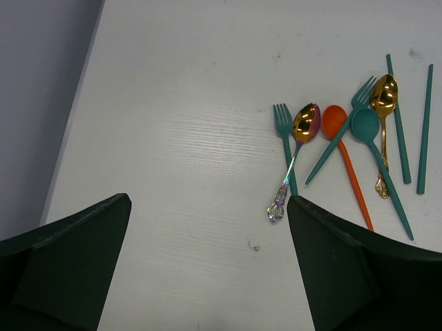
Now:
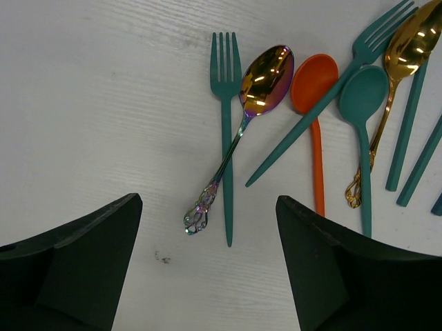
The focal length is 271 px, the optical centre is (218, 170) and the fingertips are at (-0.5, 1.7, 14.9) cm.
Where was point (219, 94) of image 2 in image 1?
[281, 132]
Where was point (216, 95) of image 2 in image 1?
[279, 134]
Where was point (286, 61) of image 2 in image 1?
[315, 110]
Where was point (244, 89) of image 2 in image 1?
[295, 125]
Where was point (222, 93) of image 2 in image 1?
[283, 131]
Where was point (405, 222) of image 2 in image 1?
[430, 208]
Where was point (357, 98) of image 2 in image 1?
[362, 126]
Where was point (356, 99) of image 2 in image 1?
[361, 127]
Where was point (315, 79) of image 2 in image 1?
[334, 118]
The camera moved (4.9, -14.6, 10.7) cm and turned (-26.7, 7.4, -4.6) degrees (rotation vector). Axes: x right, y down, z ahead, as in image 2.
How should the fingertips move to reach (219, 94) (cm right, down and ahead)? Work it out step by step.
Same point in image 1: (281, 132)
Lens distortion: small
Corrected for the turn = (281, 132) rotated by (26.7, -7.4, 4.6) degrees = (262, -9)
Shift in y = -9 - 94 = -103 px
Pixels from centre = -9 - 170 = -179 px
Depth = (focal length · move down - pixels from centre · move ahead) / shift = (271 · (-14.6) - (-179) · 10.7) / (-103) = (-3956.6 - (-1915.3)) / (-103) = -2041.3 / (-103) = 19.8 cm
Right of the camera = (x - centre x) · depth / focal length = (219 - 218) · 19.8 / 271 = 0.1 cm
Down from the camera = (y - centre y) · depth / focal length = (94 - 170) · 19.8 / 271 = -5.6 cm
Offset = (right, down, depth) - fingertips = (0.1, -5.6, 19.8) - (-0.5, 1.7, 14.9) = (0.6, -7.3, 4.9) cm
Between the fingers? no
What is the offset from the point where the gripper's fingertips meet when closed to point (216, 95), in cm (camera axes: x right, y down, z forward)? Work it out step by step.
Same point in image 1: (279, 134)
Lens distortion: small
Corrected for the turn = (279, 134) rotated by (26.7, -7.4, 4.6) degrees = (259, -7)
Shift in y = -7 - 95 = -102 px
Pixels from centre = -7 - 170 = -177 px
Depth = (focal length · move down - pixels from centre · move ahead) / shift = (271 · (-14.6) - (-177) · 10.7) / (-102) = (-3956.6 - (-1893.9)) / (-102) = -2062.7 / (-102) = 20.2 cm
Right of the camera = (x - centre x) · depth / focal length = (216 - 218) · 20.2 / 271 = -0.1 cm
Down from the camera = (y - centre y) · depth / focal length = (95 - 170) · 20.2 / 271 = -5.6 cm
Offset = (right, down, depth) - fingertips = (-0.1, -5.6, 20.2) - (-0.5, 1.7, 14.9) = (0.4, -7.3, 5.3) cm
Between the fingers? no
